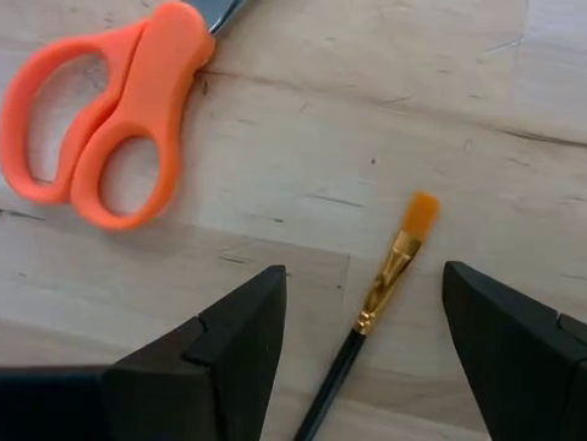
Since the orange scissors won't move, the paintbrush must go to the left in the image to meet it.
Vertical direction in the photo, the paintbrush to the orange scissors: up.
